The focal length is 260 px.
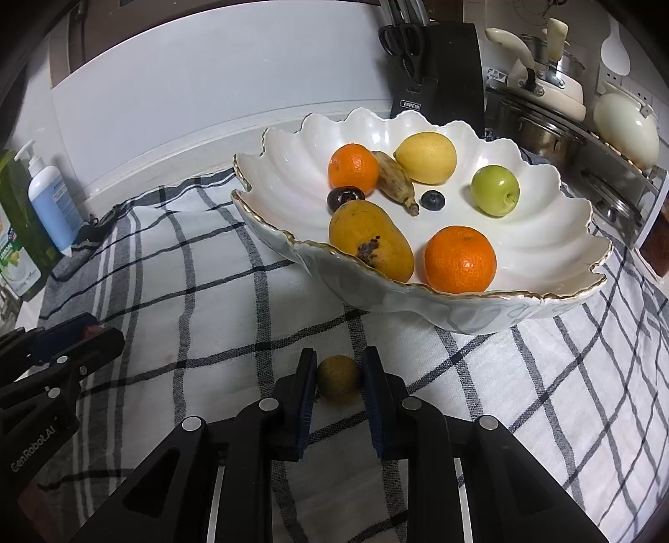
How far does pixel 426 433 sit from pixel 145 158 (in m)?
0.420

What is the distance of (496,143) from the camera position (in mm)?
217

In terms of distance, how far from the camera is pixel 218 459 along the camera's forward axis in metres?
0.061

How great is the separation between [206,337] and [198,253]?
0.085m

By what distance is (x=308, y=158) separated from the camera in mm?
226

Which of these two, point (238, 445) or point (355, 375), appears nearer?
point (238, 445)

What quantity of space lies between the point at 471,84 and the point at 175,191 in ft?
1.462

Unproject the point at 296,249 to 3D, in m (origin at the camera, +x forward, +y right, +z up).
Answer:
(0.094, -0.016, 0.014)

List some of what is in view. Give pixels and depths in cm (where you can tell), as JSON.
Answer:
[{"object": "small banana", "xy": [395, 181], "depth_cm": 20.4}, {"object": "rack", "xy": [586, 138]}, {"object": "small brownish-green round fruit", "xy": [339, 379], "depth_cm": 10.9}, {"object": "black knife block", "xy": [439, 75], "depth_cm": 23.5}, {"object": "lemon", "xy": [425, 158], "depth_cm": 21.4}, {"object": "cloth", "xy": [209, 301], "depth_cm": 16.1}]

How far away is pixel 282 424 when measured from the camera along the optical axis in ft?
0.230

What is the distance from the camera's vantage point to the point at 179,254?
193 mm

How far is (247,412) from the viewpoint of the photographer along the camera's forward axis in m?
0.070

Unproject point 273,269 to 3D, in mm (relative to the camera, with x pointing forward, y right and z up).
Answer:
(177, -46, 13)

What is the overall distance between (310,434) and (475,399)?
87 mm

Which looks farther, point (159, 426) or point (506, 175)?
point (506, 175)

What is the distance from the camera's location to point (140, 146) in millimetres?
241

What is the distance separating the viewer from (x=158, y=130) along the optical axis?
0.240m

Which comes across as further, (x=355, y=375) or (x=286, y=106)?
(x=286, y=106)
